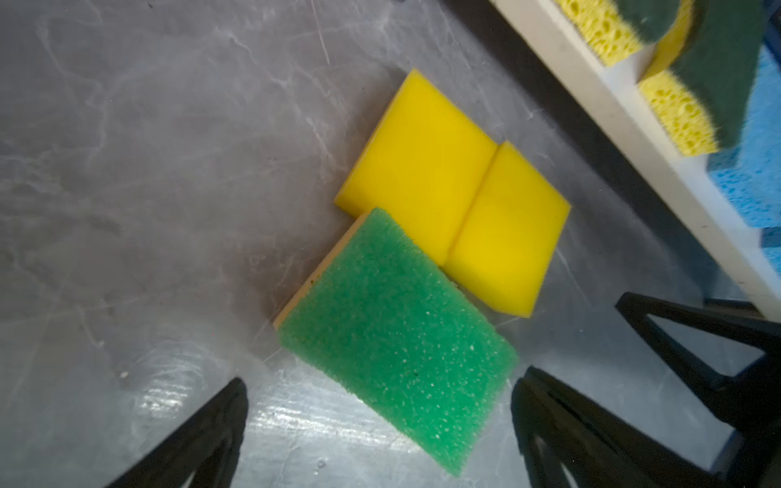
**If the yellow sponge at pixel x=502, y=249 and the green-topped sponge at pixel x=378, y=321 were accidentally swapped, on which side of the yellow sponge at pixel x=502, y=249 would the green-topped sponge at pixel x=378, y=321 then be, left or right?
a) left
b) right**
b

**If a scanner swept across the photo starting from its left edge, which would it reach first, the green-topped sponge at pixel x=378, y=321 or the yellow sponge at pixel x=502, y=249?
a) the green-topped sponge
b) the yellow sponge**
a

